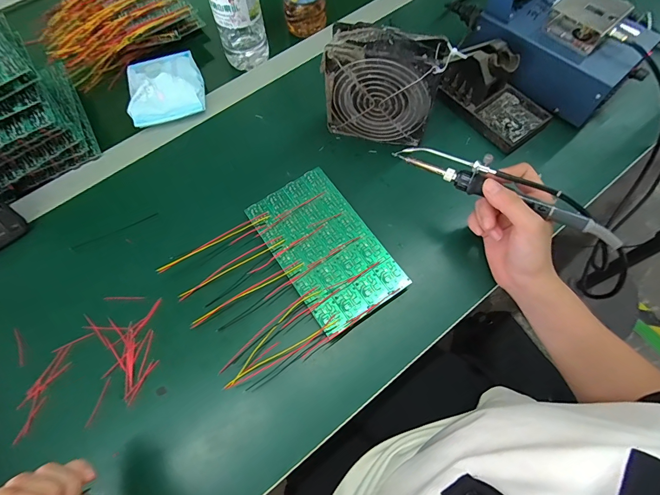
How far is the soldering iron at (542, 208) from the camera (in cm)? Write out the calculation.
Edge pixels: (393, 153), (622, 241)
Real size across the view ≈ 22.8 cm
Size in pixels = √((622 − 393)² + (241 − 153)²) = 245 px
Focal length ≈ 350 px
Depth = focal length × real size ÷ size in pixels = 350 × 22.8 ÷ 245 = 32.6 cm
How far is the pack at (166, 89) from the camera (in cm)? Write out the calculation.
Edge pixels: (127, 108), (205, 88)
Real size across the view ≈ 10.7 cm
Size in pixels = √((205 − 127)² + (108 − 88)²) = 81 px
Depth = focal length × real size ÷ size in pixels = 350 × 10.7 ÷ 81 = 46.2 cm
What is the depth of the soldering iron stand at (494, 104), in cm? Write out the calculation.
Edge pixels: (455, 60), (537, 133)
Real size across the view ≈ 13.3 cm
Size in pixels = √((537 − 455)² + (133 − 60)²) = 110 px
Depth = focal length × real size ÷ size in pixels = 350 × 13.3 ÷ 110 = 42.3 cm
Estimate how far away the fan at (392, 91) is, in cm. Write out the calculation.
Edge pixels: (322, 57), (465, 57)
Real size across the view ≈ 16.1 cm
Size in pixels = 465 − 322 = 143 px
Depth = focal length × real size ÷ size in pixels = 350 × 16.1 ÷ 143 = 39.4 cm
